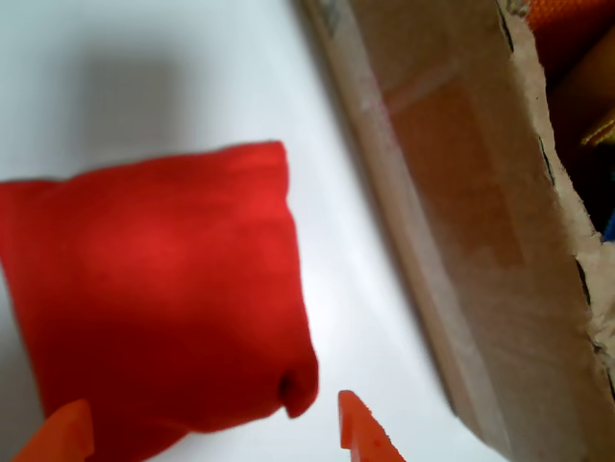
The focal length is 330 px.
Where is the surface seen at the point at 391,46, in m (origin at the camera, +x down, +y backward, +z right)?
(-0.045, -0.080, 0.020)

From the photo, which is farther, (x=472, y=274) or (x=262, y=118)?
(x=262, y=118)

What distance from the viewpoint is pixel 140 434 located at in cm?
10.8

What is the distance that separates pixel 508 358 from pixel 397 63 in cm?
8.1

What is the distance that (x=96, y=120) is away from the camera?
0.104m

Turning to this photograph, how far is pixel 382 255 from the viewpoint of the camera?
0.133 metres

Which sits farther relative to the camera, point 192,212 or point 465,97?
point 192,212

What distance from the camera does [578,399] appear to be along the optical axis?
0.073 metres

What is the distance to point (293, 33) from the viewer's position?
117mm

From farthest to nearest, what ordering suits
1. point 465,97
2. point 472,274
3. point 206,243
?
point 206,243 > point 472,274 > point 465,97

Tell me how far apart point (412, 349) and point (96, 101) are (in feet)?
0.476

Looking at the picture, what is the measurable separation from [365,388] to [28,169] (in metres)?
0.140

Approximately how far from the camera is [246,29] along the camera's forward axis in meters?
0.113

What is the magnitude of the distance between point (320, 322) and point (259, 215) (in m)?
0.048

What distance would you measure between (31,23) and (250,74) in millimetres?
66

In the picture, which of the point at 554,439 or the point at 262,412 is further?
the point at 262,412

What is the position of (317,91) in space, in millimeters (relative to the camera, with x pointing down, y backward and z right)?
(-52, -121, 5)

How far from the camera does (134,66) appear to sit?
10.6 centimetres

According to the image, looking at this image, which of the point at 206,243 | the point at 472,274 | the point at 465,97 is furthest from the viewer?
the point at 206,243

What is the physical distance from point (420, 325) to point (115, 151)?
0.129m

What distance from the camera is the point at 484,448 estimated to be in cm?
15.3

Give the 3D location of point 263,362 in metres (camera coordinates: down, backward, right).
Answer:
(0.044, -0.117, -0.014)

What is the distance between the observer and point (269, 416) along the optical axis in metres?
0.123
